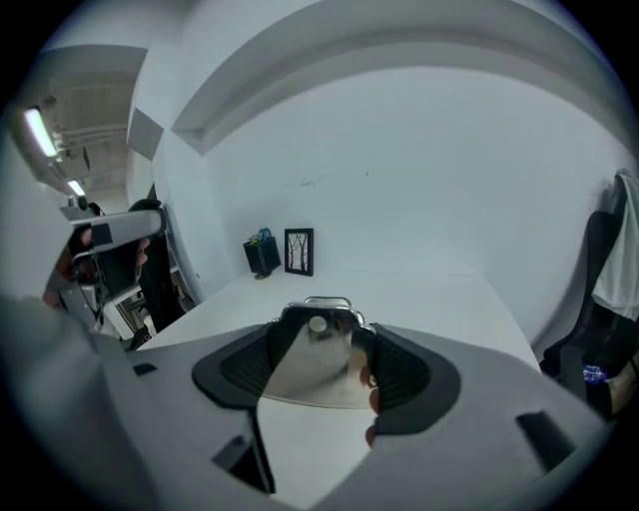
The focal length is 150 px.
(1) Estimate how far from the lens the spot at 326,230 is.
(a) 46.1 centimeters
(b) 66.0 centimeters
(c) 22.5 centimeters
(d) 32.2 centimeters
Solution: a
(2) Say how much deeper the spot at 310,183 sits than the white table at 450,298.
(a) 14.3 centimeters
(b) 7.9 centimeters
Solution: a
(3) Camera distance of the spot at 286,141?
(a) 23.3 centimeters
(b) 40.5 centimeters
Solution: b
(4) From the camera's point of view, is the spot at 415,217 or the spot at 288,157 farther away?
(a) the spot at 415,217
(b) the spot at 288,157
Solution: b
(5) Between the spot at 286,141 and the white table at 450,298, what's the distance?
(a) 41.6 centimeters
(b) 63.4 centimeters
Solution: b
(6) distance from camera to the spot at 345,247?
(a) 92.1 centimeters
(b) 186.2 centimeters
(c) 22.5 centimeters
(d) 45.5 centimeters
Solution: d
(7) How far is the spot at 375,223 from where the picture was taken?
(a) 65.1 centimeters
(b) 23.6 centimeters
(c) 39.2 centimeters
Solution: c
